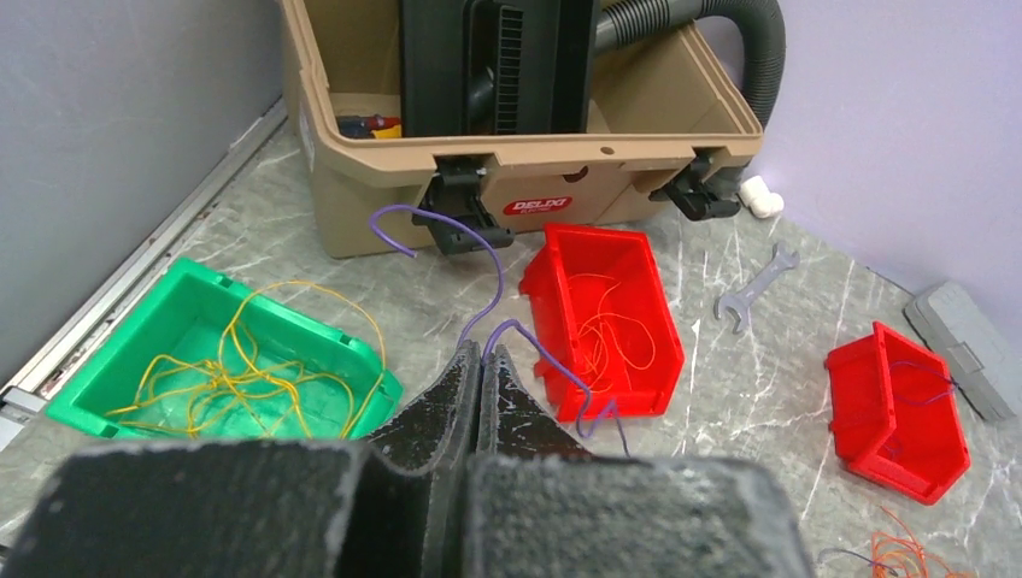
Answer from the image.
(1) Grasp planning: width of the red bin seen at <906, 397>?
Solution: Just about 15 centimeters.
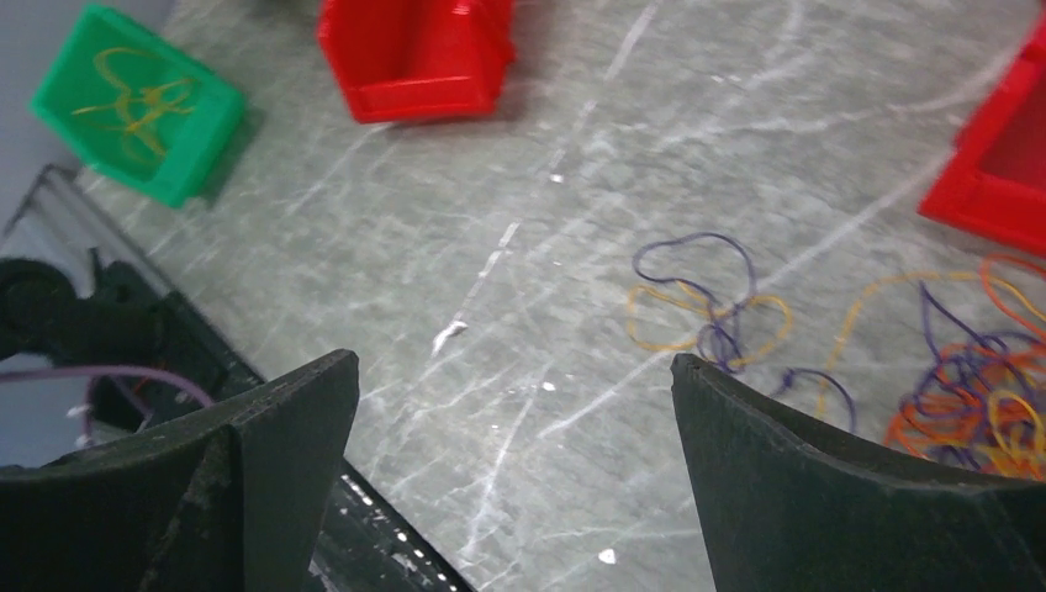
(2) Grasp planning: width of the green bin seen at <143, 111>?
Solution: Just about 12 centimeters.
